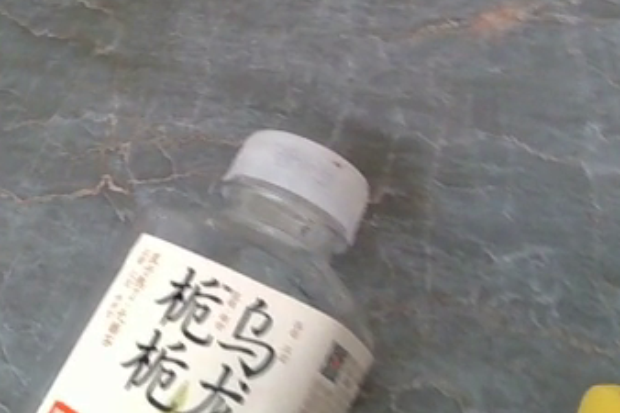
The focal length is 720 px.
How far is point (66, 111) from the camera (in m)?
0.30
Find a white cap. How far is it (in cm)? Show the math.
Pixel: (283, 160)
Opposite edges: (242, 146), (364, 210)
Span in pixels = √((364 − 242)² + (210 − 146)²) = 138 px
Actual span ≈ 3.8 cm
Distance from the camera = focal length × actual span ÷ span in pixels = 720 × 3.8 ÷ 138 = 19.8 cm
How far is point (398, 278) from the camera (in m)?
0.21
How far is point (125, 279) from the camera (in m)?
0.19
